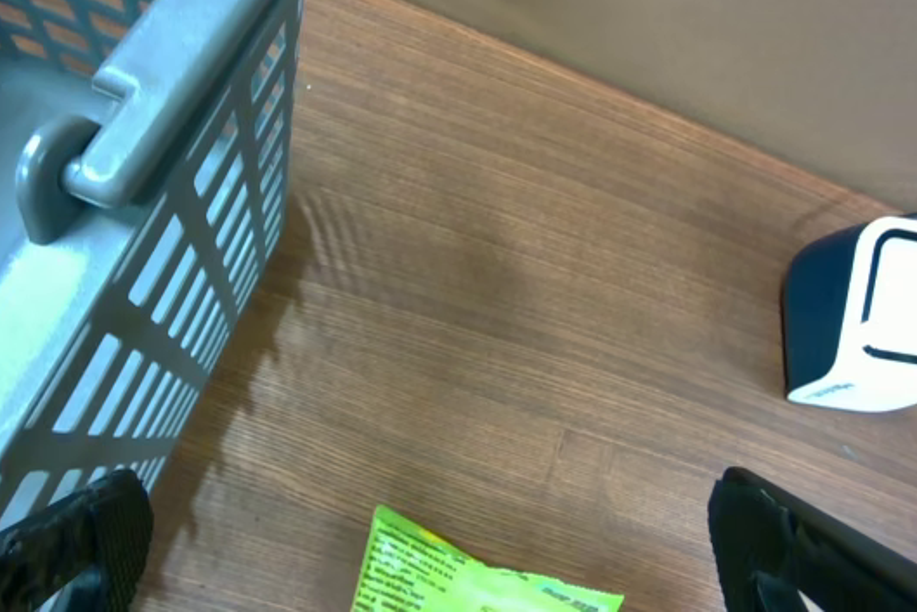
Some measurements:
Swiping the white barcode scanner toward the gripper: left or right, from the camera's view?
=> left
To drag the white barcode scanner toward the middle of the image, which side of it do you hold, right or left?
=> left
